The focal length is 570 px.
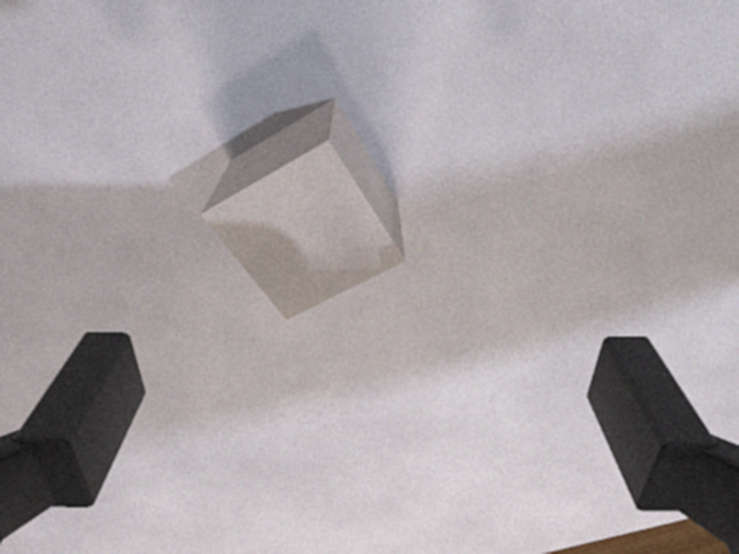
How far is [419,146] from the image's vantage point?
0.726 ft

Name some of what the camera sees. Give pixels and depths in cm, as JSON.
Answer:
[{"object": "block", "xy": [308, 212], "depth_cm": 18.2}]

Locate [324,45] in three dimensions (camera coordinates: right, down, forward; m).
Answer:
(-0.016, -0.082, 0.202)

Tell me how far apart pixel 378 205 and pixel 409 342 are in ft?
0.320

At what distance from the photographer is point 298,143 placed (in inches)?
7.36

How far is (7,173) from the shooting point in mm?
226

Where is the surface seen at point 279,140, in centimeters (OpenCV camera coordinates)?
(-3.3, -4.9, 20.5)

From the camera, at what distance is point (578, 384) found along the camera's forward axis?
0.287 meters

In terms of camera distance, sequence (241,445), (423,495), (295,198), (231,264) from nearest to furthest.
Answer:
(295,198), (231,264), (241,445), (423,495)

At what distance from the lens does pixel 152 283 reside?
254mm

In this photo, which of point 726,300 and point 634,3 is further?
point 726,300

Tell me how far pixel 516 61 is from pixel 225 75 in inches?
4.13

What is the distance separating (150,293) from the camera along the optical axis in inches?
10.09

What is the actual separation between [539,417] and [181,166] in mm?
215

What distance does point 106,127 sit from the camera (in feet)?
0.710

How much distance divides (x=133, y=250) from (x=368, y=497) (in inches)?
7.62

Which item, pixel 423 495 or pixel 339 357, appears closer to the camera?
pixel 339 357

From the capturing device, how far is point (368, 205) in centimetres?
18.1
